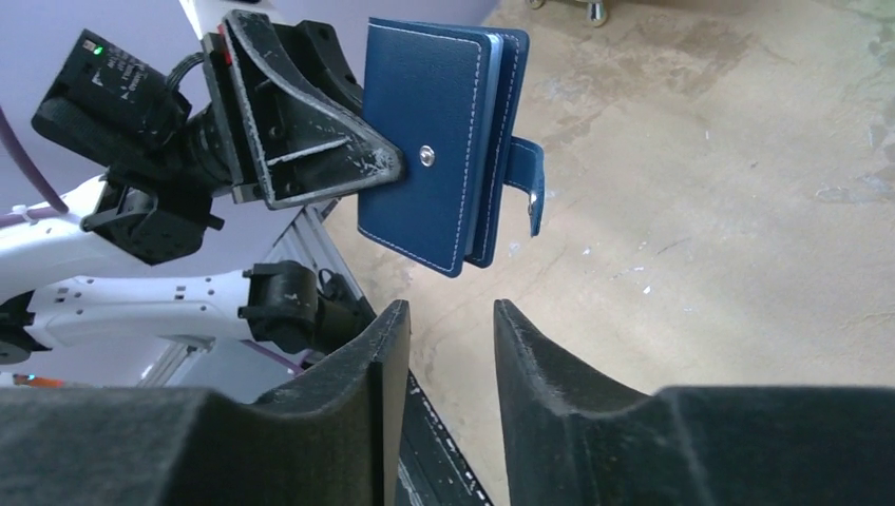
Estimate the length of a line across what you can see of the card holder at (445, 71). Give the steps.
Actual span ≈ 10.3 cm
Opposite edges: (447, 275), (459, 27)
Span in pixels = √((459 - 447)² + (275 - 27)²) = 248 px
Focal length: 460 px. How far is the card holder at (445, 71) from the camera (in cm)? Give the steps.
Distance = focal length × actual span / span in pixels = 460 × 10.3 / 248 = 19.1 cm
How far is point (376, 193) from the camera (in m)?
0.226
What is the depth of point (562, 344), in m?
0.424
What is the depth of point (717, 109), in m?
0.421
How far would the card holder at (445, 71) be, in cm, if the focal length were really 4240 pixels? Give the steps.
Distance = focal length × actual span / span in pixels = 4240 × 10.3 / 248 = 176.1 cm
